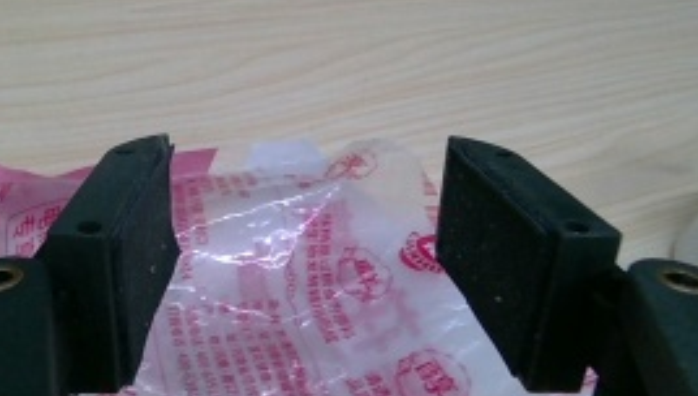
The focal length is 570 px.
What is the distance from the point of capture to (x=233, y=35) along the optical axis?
1.036 feet

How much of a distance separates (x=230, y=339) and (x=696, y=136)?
30.9 cm

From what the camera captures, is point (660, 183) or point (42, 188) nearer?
point (42, 188)

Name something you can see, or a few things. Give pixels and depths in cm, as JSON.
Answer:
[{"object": "packet", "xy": [293, 298], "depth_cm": 16.9}]

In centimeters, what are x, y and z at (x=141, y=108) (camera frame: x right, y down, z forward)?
(-10.0, -4.4, 26.2)

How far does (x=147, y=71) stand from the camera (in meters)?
0.279

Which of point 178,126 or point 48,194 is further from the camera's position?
point 178,126

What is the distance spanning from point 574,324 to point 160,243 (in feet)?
0.216

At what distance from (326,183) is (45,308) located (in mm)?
127

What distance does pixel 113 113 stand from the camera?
0.838ft

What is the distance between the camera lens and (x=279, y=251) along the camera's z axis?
0.174 meters

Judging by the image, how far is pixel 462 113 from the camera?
1.031 ft

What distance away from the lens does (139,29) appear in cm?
30.0

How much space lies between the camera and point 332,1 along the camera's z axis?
36.1cm

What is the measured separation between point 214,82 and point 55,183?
120 millimetres

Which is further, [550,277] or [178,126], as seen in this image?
[178,126]

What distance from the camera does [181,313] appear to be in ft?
0.505

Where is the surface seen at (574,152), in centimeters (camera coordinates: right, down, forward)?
(11.6, -2.4, 31.4)
